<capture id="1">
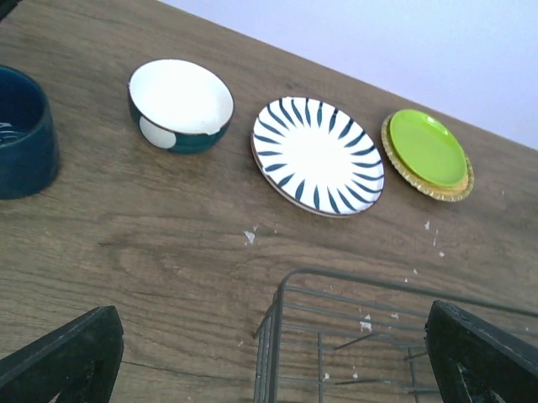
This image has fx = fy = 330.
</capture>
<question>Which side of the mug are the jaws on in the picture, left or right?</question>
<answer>right</answer>
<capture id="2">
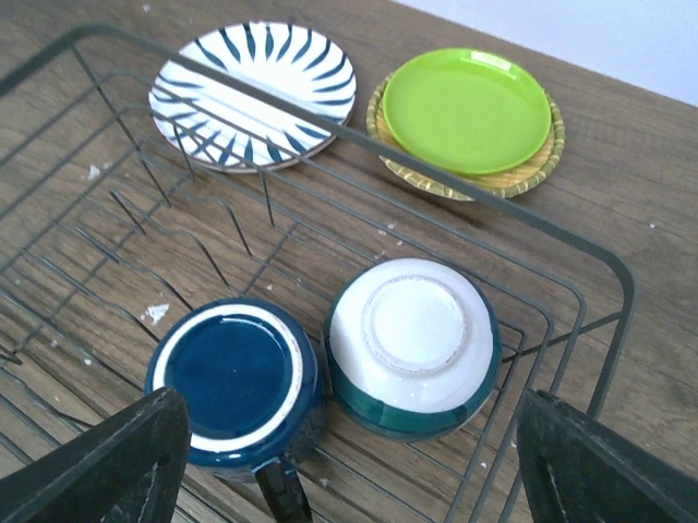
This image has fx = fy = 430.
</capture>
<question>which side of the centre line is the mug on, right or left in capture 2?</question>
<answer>left</answer>
